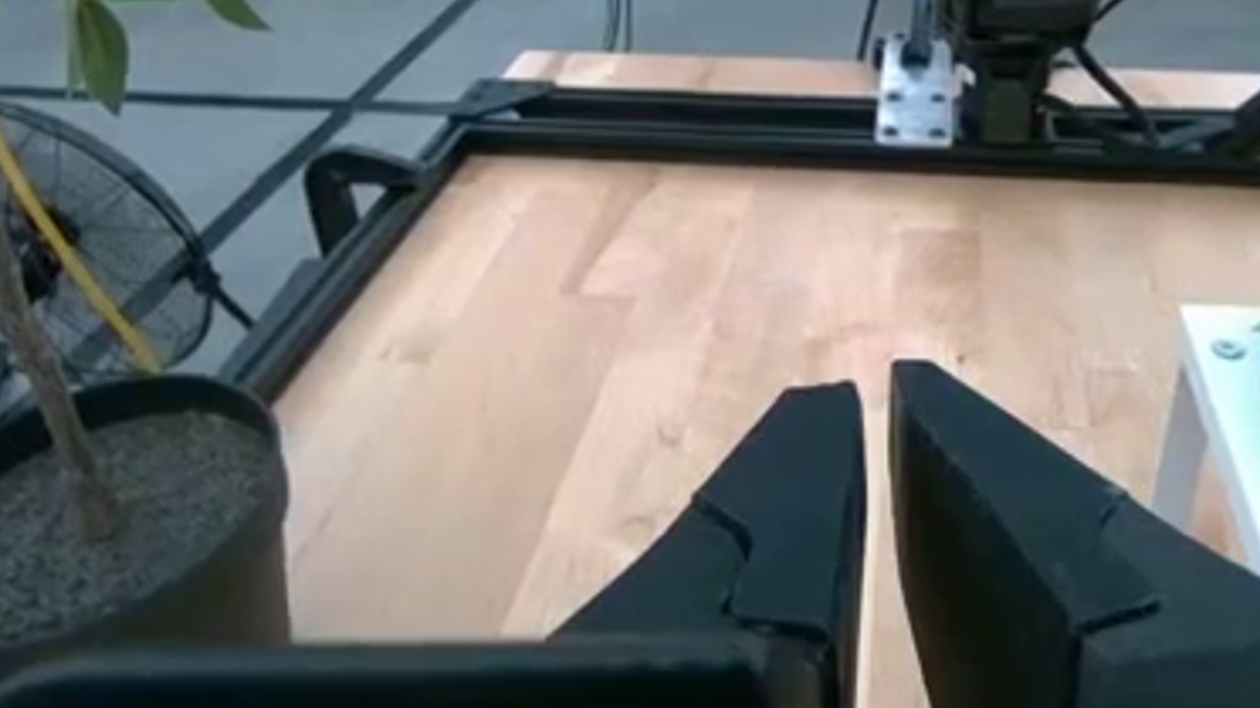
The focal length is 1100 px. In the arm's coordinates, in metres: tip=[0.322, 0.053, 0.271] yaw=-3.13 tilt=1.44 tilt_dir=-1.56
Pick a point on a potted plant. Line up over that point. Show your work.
Potted plant: at (89, 519)
Going straight down, the gripper lands: below the picture
Error right in the picture ≈ -0.237 m
Error up in the picture ≈ 0.183 m
Picture right, in the arm's axes = (cos(yaw), sin(yaw)) = (cos(-3.13), sin(-3.13)) = (-1.000, -0.012)
Picture up, in the arm's axes = (-sin(yaw), cos(yaw)) = (0.012, -1.000)
Move = error right * picture right + error up * picture up = -0.237 * (-1.000, -0.012) + 0.183 * (0.012, -1.000) = (0.239, -0.180) m
New position = tip + move = (0.322, 0.053) + (0.239, -0.180) = (0.561, -0.127) m
Distance to move = sqrt(0.239^2 + (-0.180)^2) = 0.299 m
Lined up already (within 0.02 m)? 0.299 >= 0.02, so no
